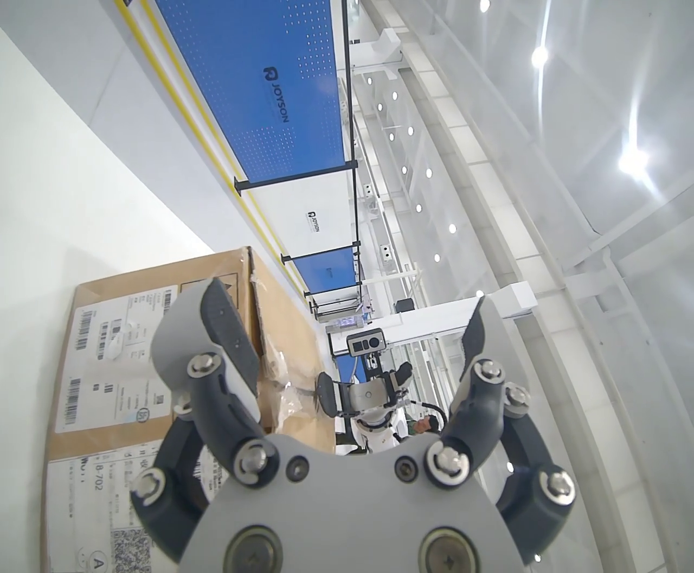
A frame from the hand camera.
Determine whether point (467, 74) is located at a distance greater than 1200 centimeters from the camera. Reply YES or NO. NO.
